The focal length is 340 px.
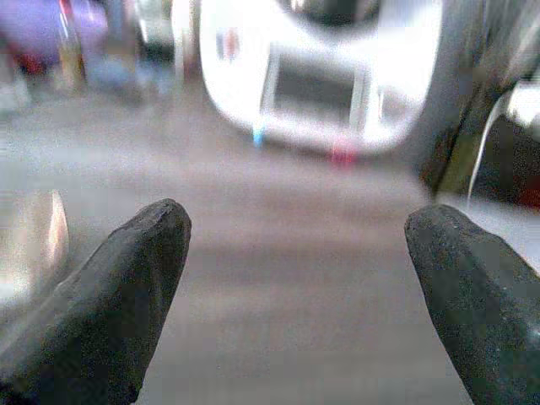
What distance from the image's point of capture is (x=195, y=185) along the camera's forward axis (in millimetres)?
288

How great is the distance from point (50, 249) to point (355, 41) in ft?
1.239

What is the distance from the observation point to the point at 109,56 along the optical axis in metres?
0.503

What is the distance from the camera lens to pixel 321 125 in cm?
38.3

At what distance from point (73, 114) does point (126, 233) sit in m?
0.338

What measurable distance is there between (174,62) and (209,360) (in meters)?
0.474

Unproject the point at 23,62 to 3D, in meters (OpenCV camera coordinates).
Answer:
(-0.305, -0.166, 0.422)

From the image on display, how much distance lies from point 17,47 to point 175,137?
0.264 metres

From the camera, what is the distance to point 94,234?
209 millimetres

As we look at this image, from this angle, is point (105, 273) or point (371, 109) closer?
point (105, 273)

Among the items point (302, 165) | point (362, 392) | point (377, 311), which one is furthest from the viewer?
point (302, 165)

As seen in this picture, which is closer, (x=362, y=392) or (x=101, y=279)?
(x=101, y=279)

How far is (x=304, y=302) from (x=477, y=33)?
0.589 m

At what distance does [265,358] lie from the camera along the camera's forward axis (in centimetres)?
16.7

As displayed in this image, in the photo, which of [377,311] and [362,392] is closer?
[362,392]

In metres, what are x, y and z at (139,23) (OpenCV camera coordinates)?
(-0.200, -0.268, 0.527)

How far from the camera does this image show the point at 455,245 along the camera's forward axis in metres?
0.076

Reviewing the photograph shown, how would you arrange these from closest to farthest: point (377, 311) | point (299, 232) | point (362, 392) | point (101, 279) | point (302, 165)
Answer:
point (101, 279) < point (362, 392) < point (377, 311) < point (299, 232) < point (302, 165)

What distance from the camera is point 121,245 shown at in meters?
0.071

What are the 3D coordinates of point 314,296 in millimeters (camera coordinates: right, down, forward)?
(28, 62, 208)

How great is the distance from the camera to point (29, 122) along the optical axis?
1.047 ft

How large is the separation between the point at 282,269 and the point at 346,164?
21.2 cm

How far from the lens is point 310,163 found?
1.247ft
